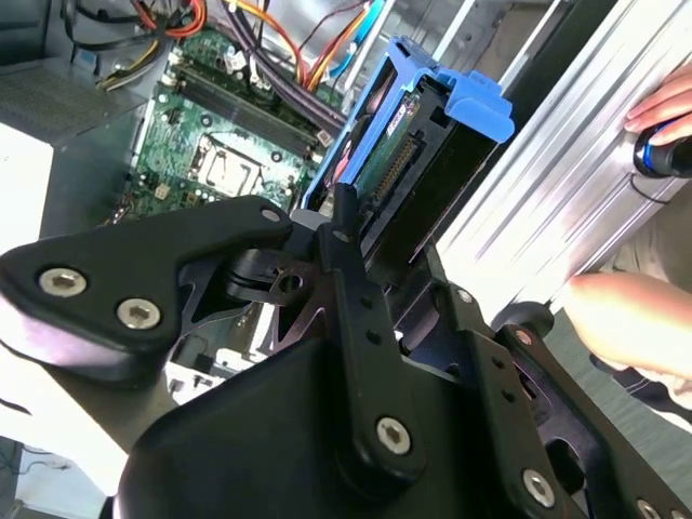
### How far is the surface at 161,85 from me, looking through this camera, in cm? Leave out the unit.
39.8

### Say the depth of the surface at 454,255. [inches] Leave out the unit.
19.8

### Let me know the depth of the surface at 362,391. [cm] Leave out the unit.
6.9

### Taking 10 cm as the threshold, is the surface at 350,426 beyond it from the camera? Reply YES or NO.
NO

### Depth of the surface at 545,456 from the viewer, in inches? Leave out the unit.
3.0

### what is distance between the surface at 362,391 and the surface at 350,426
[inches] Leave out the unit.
0.3

